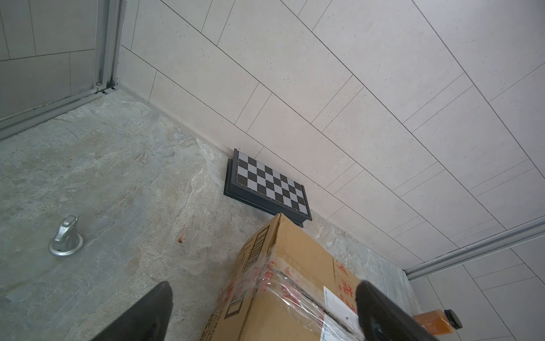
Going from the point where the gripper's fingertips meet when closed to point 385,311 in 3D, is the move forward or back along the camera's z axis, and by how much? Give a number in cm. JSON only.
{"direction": "back", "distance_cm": 2.4}

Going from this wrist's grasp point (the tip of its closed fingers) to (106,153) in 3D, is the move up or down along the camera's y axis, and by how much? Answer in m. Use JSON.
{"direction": "up", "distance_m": 0.099}

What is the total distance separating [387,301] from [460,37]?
51.0 centimetres

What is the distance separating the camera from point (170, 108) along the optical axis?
1.645ft

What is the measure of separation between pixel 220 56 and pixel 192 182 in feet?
0.873

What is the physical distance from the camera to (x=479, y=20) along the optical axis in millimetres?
335

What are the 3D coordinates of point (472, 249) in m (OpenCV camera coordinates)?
(0.733, 0.217, 0.661)

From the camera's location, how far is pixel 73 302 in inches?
8.29

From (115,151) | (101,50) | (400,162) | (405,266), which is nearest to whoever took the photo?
(115,151)

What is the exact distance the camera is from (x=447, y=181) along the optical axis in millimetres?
534

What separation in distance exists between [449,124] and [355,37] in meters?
0.297

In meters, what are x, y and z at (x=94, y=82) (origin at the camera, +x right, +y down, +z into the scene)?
(-0.392, -0.217, 0.442)

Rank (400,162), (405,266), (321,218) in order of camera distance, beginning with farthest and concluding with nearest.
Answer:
(405,266), (321,218), (400,162)

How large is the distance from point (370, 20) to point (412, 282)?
0.895 meters

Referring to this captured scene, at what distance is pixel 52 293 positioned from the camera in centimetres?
20.5

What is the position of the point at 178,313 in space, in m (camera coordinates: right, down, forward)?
(-0.115, 0.168, 0.259)

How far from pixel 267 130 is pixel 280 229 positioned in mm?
308

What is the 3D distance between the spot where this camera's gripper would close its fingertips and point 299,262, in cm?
17.1

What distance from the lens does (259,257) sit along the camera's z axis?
247 millimetres

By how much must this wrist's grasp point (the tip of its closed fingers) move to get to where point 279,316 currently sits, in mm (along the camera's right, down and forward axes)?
(18, 78, 100)

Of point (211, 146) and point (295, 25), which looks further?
point (211, 146)

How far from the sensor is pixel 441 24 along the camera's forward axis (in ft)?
1.127

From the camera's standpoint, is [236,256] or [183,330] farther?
[236,256]

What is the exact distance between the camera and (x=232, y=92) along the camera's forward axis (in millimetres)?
462

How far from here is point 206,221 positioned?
1.213 feet

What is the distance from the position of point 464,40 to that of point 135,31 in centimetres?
65.2

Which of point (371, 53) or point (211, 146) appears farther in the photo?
point (211, 146)
